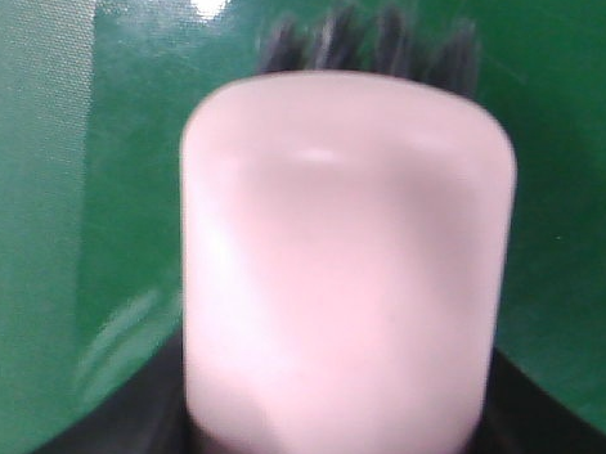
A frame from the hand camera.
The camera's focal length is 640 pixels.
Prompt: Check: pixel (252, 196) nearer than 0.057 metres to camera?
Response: No

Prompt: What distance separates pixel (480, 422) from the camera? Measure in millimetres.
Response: 100 millimetres

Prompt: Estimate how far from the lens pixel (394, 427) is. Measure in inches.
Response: 3.4 inches

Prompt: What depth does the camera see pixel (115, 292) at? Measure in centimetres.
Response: 23.9 centimetres

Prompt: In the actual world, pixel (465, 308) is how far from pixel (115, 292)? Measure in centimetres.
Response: 17.8 centimetres

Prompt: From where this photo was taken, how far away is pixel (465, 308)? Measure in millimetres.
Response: 86 millimetres

